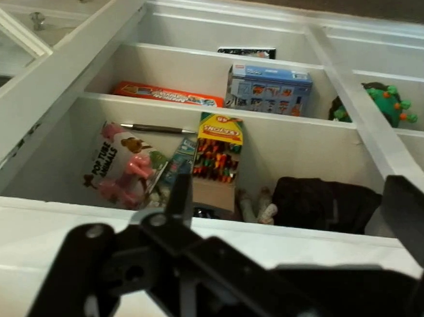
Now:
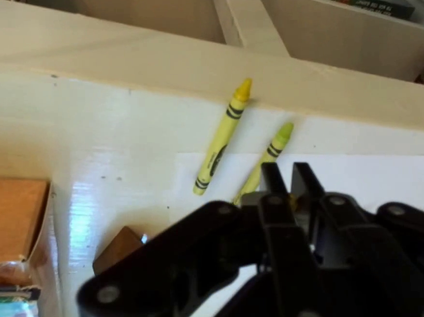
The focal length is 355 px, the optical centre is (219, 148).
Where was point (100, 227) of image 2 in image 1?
out of view
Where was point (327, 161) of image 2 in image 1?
out of view
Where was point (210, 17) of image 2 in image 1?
[359, 160]
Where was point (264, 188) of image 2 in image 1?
on the gripper
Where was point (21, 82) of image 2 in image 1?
hidden
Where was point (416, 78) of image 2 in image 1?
out of view
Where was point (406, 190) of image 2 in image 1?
out of view
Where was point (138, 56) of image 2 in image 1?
hidden
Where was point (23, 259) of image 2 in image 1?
out of view
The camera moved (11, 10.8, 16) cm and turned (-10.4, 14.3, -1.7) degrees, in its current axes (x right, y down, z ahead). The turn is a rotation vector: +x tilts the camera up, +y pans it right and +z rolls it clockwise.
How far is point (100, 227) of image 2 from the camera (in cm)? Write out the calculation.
Same point in image 1: out of view, so can't triangulate
Estimated depth: about 25.7 cm
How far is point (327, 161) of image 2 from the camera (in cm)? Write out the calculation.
Same point in image 1: out of view, so can't triangulate
Estimated depth: about 24.1 cm
